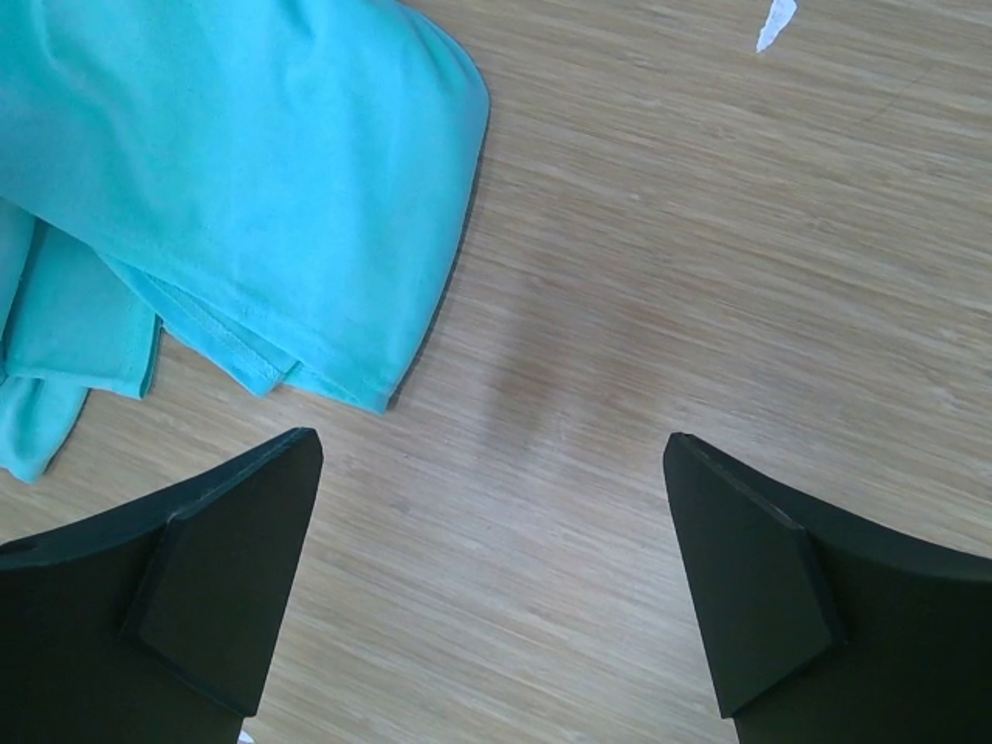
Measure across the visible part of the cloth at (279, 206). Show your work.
Actual span: about 20.2 cm
Edges: (16, 206), (467, 206)
Span in pixels = 467 - 16 = 451 px
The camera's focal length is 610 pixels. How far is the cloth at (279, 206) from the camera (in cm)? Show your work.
Distance = focal length * actual span / span in pixels = 610 * 20.2 / 451 = 27.3 cm
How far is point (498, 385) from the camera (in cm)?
28.6
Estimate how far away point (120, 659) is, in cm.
7.3
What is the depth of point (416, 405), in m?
0.293
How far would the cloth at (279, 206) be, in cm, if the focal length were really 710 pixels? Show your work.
Distance = focal length * actual span / span in pixels = 710 * 20.2 / 451 = 31.8 cm
